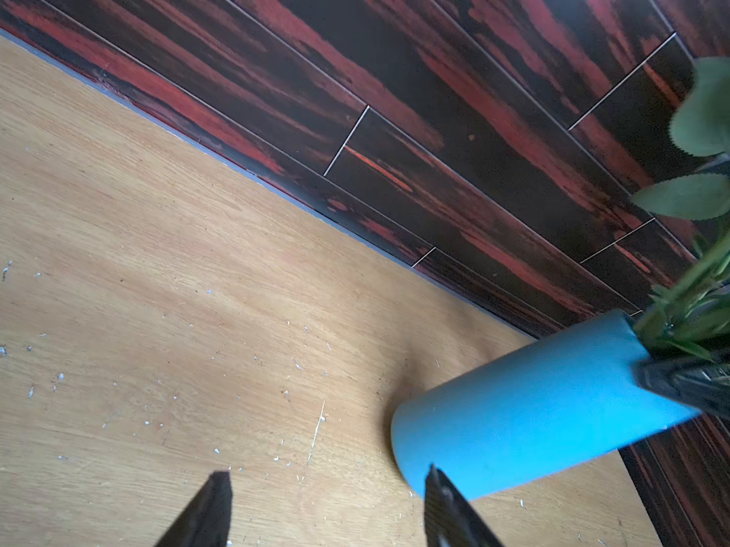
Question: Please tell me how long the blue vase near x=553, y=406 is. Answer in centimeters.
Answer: roughly 19.1 cm

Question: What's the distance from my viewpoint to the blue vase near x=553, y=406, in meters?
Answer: roughly 0.234 m

